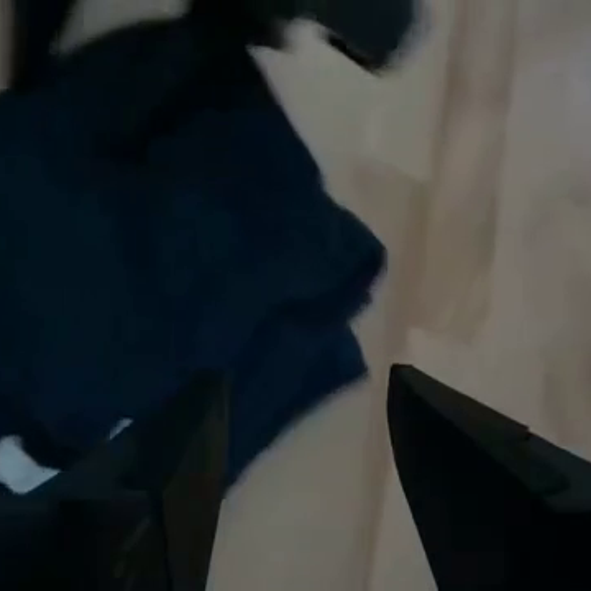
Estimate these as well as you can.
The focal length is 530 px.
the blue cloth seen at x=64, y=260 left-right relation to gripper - Left.
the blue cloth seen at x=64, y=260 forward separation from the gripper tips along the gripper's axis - 87 mm.
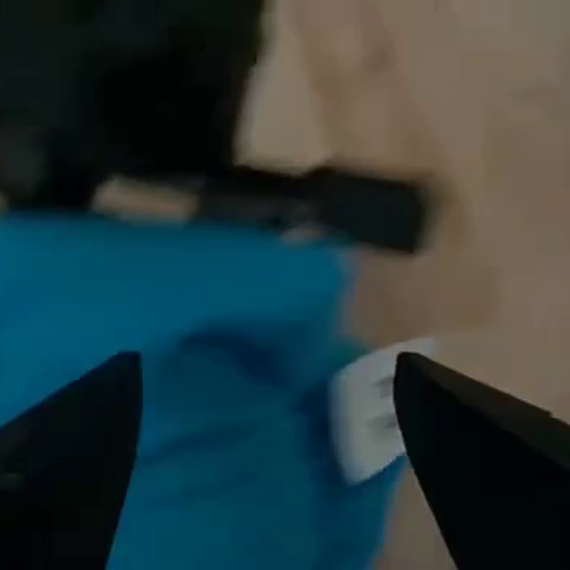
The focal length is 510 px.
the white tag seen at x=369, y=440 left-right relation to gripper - Right.
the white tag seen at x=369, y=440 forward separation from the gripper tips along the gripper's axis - 60 mm.
